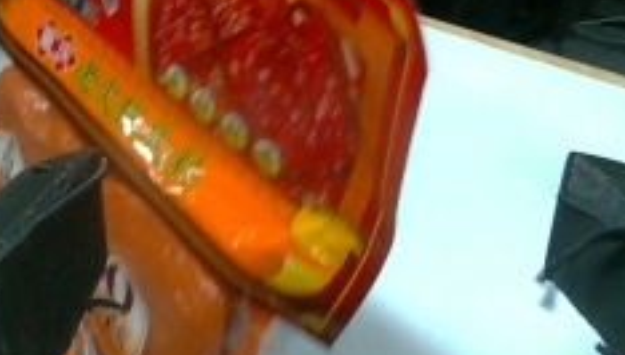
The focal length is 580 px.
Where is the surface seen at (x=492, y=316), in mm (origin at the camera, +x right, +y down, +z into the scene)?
(88, 68, 295)

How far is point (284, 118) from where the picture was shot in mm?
133

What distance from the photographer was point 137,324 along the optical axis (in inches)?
6.55

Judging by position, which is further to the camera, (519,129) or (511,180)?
(519,129)

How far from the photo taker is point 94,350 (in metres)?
0.18

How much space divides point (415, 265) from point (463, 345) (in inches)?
2.13

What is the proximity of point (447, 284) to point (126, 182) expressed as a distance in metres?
0.20

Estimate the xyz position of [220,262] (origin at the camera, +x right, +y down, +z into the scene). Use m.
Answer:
(-0.023, 0.021, 0.144)

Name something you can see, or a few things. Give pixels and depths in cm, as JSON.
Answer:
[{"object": "bag", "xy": [236, 65], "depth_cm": 13.7}]

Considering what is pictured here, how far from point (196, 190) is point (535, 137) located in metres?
0.33

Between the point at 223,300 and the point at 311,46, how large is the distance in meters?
0.07

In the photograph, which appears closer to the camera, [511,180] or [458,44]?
[511,180]

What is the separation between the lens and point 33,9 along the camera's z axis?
18.2 cm

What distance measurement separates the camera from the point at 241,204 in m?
0.14

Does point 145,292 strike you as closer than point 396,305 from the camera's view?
Yes

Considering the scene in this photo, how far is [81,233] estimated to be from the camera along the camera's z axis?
8.3cm

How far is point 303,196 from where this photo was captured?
135 mm

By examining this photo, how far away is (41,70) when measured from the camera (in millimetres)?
183
